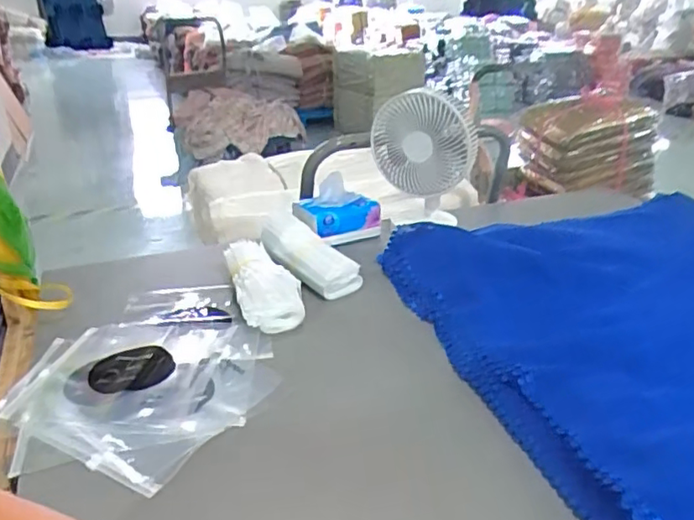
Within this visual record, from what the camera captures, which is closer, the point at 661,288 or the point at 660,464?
the point at 660,464

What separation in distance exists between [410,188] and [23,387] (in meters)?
0.691

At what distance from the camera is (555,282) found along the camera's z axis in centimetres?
83.2

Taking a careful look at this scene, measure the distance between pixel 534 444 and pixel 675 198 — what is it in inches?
32.54

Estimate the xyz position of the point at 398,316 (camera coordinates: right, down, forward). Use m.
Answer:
(0.072, 0.079, 0.830)

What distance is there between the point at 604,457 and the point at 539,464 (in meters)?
0.067

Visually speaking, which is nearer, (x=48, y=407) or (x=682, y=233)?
(x=48, y=407)

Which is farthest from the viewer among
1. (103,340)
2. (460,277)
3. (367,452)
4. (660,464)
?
(460,277)

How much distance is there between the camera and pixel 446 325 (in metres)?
0.791

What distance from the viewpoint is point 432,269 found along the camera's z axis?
903 mm

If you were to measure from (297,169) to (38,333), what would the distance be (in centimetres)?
84.4

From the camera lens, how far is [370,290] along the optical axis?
2.987ft

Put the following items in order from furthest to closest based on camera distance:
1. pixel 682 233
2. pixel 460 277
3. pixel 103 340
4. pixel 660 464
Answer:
pixel 682 233, pixel 460 277, pixel 103 340, pixel 660 464

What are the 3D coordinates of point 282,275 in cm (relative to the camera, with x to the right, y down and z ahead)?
(-8.6, 2.1, 80.0)

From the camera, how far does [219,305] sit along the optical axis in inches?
33.67

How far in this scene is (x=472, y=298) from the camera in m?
0.825

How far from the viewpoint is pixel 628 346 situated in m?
0.708

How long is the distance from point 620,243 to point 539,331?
1.116 feet

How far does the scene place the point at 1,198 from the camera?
0.706m

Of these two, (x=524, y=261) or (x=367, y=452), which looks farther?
(x=524, y=261)

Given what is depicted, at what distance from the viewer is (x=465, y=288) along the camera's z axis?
85.2cm

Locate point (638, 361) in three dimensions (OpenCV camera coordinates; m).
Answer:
(0.340, 0.118, 0.676)

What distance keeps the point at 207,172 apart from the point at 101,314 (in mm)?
849
